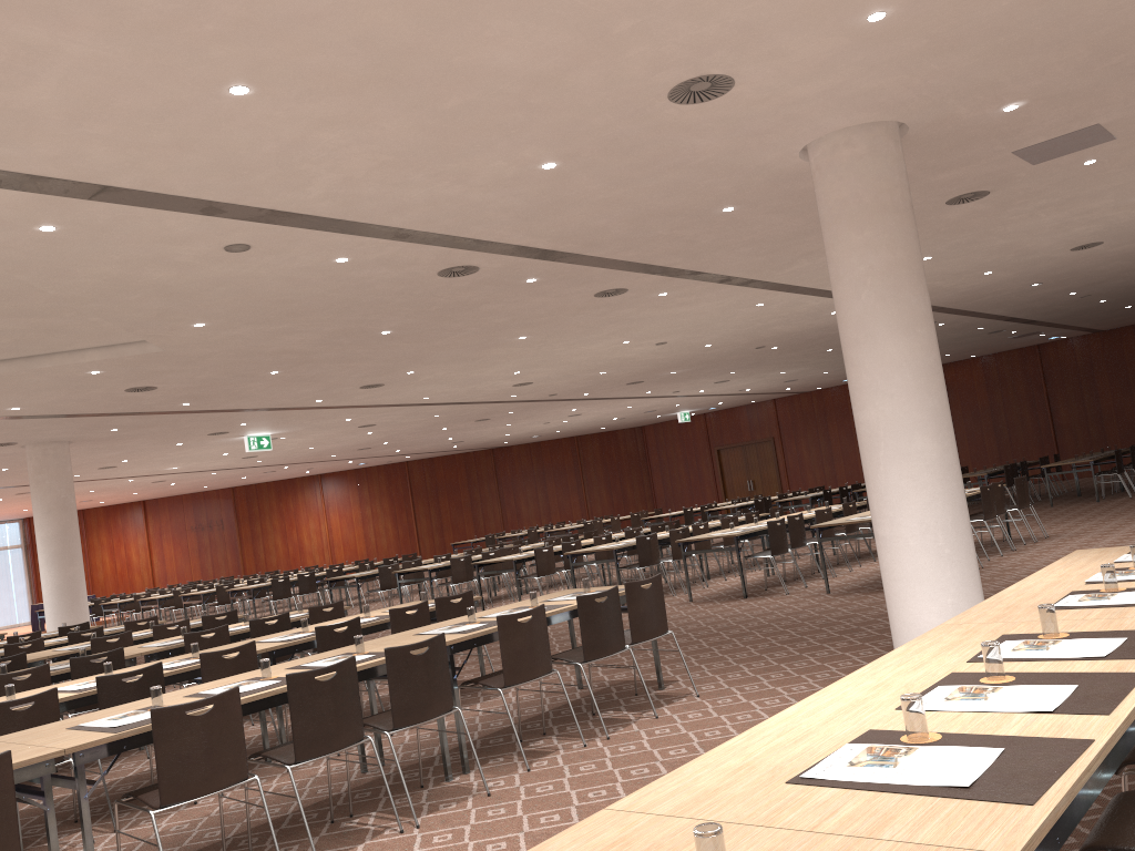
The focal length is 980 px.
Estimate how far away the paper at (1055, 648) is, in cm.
331.9
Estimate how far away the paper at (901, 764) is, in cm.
234.5
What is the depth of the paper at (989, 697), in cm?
280.9
